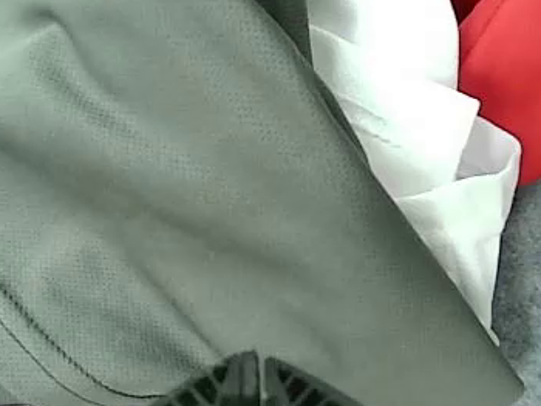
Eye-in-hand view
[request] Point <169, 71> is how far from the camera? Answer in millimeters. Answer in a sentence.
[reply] Point <169, 71> appears at a camera distance of 172 mm.
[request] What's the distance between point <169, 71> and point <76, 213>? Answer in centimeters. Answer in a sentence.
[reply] The segment joining point <169, 71> and point <76, 213> has a length of 5.7 cm.
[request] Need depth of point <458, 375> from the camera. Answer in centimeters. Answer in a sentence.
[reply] From the viewpoint of this photo, point <458, 375> is 18.7 cm away.
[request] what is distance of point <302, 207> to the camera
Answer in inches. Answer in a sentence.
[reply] From where the picture was taken, point <302, 207> is about 6.6 in away.
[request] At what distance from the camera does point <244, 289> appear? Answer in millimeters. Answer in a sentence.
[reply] The range from the camera to point <244, 289> is 188 mm.
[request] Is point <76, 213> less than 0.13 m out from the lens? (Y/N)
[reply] N
